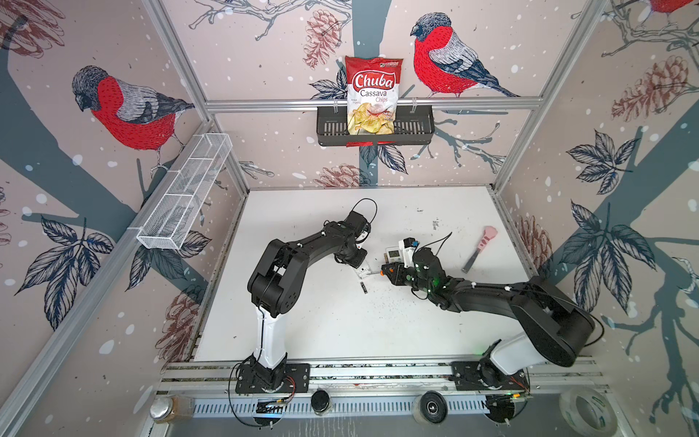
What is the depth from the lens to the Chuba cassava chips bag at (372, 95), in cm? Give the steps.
True size ≈ 16.4 cm
Opposite edges: (347, 95), (397, 95)
Size in the image = 397 − 347 = 50 px
Focal length ≈ 260 px
Distance from the camera = focal length × true size / size in the image = 260 × 16.4 / 50 = 85.3 cm
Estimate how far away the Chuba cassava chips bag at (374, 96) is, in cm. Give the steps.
True size ≈ 23.7 cm
Opposite edges: (374, 58), (374, 135)
Size in the image = 135 − 58 = 77 px
Distance from the camera = focal length × true size / size in the image = 260 × 23.7 / 77 = 80.0 cm
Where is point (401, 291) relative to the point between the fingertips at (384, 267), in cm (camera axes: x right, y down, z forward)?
6.2, 8.9, 2.8
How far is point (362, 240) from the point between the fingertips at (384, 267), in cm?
12.4
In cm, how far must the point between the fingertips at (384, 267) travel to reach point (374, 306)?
13.5
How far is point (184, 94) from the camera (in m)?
0.888
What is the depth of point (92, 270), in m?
0.568
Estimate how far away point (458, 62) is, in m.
0.876
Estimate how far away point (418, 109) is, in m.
0.935
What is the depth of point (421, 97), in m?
0.962
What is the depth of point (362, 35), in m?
0.823
